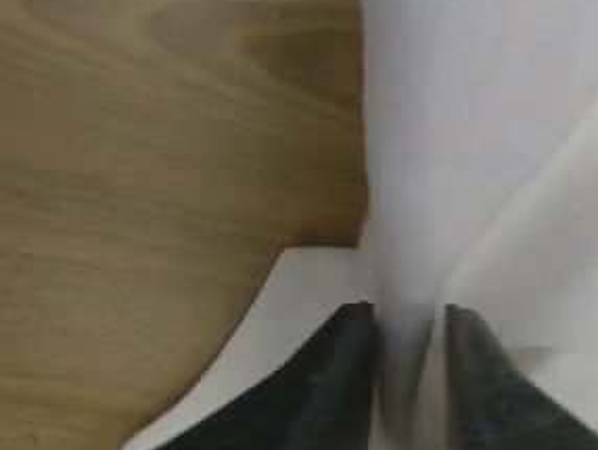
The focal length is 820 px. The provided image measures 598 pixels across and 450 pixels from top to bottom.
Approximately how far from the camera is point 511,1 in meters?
0.177

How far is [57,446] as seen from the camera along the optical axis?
8.46 inches

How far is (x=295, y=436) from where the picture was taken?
0.288ft

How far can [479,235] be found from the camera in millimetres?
184

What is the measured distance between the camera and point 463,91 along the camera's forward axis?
0.592 ft

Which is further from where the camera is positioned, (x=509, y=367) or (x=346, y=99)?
(x=346, y=99)

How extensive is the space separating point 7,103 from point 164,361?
7.0 centimetres

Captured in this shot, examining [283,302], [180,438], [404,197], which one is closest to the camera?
[180,438]

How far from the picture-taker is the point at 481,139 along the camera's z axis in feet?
0.598

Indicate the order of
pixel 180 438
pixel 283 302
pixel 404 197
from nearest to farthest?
pixel 180 438 → pixel 404 197 → pixel 283 302

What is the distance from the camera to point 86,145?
198mm

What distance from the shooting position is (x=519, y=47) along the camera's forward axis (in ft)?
0.590

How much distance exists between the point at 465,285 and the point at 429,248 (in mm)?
14

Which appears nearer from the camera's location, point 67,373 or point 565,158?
point 565,158

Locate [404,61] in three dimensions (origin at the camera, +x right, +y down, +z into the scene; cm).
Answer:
(2.4, -3.6, 18.0)

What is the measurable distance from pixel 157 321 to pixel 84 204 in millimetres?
33

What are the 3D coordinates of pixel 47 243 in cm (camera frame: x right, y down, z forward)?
(-5.8, 0.4, 20.3)

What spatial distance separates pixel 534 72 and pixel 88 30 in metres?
0.100

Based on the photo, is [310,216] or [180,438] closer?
[180,438]

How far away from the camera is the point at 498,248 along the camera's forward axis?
18.5 cm

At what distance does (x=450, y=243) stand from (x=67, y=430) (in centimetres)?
10.7

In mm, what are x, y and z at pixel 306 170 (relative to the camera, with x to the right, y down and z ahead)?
(2, -13, 198)

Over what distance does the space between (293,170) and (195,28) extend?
0.039 metres
